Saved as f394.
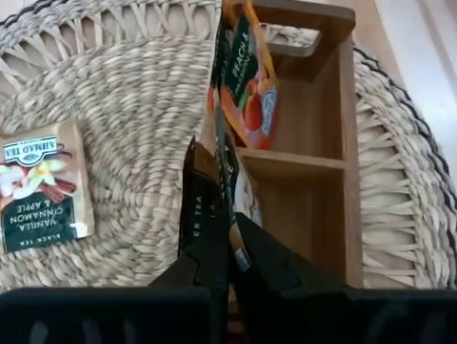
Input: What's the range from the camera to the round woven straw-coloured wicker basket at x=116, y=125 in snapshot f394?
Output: 0.20 metres
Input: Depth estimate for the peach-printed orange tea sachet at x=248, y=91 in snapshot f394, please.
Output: 0.16 metres
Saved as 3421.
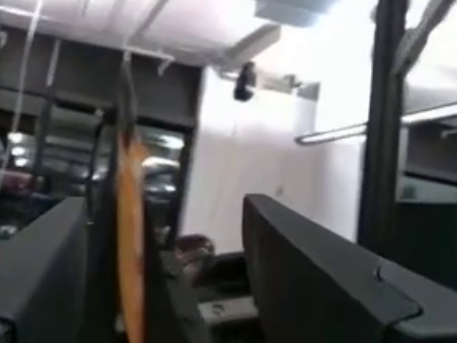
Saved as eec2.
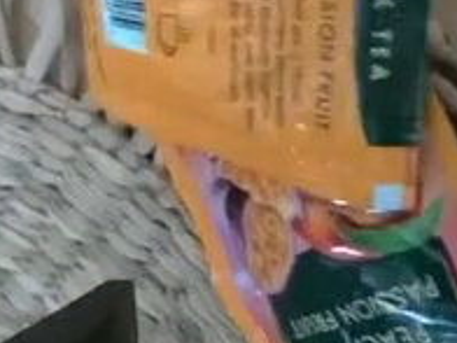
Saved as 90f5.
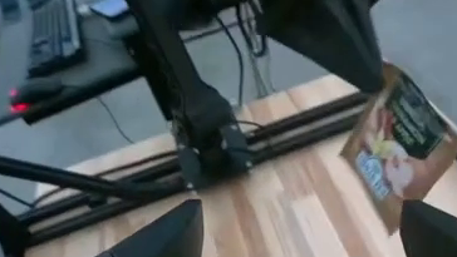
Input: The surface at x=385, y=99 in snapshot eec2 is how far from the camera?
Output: 0.11 metres
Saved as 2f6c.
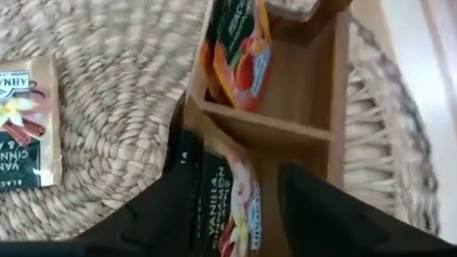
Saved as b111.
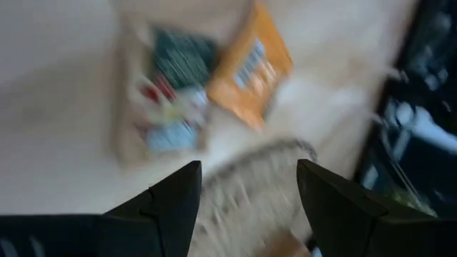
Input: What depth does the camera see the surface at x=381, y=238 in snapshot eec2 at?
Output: 0.12 metres
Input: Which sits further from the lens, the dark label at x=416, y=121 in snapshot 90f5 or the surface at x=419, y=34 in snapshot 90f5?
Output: the surface at x=419, y=34 in snapshot 90f5
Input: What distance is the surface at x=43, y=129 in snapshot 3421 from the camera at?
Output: 4.58 metres
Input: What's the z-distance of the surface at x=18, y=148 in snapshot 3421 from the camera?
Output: 4.51 metres
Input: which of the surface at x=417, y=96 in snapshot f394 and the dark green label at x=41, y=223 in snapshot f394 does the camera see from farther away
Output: the surface at x=417, y=96 in snapshot f394
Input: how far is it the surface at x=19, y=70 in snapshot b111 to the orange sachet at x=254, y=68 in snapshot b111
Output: 0.12 metres
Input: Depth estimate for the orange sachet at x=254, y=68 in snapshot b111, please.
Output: 0.16 metres
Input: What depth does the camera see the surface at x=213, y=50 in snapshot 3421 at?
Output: 4.74 metres
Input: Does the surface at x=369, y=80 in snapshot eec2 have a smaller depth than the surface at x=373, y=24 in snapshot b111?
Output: yes
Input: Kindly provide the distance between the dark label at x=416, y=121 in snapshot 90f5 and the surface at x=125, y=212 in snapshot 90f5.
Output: 0.60 metres
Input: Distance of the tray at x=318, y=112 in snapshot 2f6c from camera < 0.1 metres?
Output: no
